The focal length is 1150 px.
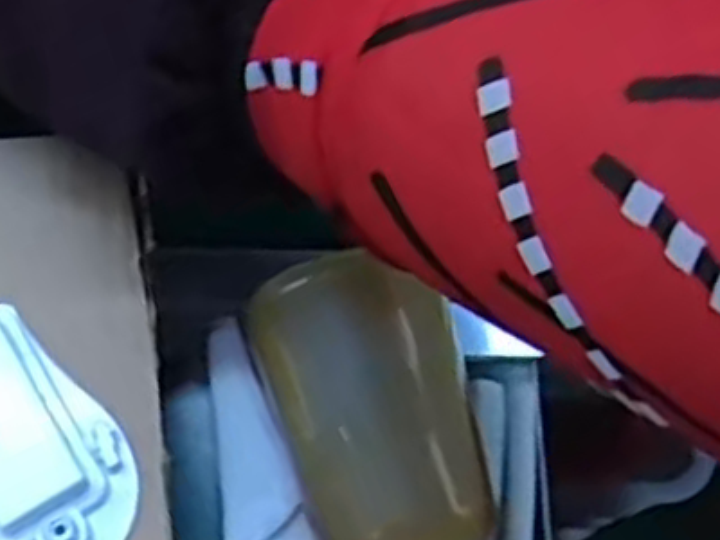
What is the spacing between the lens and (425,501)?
1.141ft

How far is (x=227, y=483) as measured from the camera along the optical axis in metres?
0.377

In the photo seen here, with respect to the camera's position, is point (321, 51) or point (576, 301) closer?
point (576, 301)

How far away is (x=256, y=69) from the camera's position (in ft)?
0.867

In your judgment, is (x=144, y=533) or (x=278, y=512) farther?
(x=278, y=512)

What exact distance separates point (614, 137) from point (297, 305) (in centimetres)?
17.0

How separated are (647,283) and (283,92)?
0.095m

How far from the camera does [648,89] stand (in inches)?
8.32

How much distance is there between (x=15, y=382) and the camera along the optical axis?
0.313 m

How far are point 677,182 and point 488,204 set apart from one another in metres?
0.039

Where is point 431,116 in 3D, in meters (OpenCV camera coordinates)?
(0.014, -0.031, 0.236)

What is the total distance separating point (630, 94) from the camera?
21.3 centimetres

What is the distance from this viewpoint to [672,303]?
20.7 centimetres

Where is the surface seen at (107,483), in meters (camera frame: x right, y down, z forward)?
(-0.070, 0.059, 0.317)

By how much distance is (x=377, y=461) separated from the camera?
13.74 inches

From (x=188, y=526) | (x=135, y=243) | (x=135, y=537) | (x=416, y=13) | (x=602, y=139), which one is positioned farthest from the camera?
(x=188, y=526)

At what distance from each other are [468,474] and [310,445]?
0.049 meters

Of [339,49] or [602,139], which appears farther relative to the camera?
[339,49]

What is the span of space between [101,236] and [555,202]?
6.78 inches

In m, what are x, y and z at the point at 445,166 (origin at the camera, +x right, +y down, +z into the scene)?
(0.017, -0.021, 0.234)

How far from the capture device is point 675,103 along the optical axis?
0.680ft

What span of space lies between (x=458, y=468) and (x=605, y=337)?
5.83 inches

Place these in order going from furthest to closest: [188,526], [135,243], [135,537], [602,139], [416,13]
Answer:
[188,526]
[135,243]
[135,537]
[416,13]
[602,139]
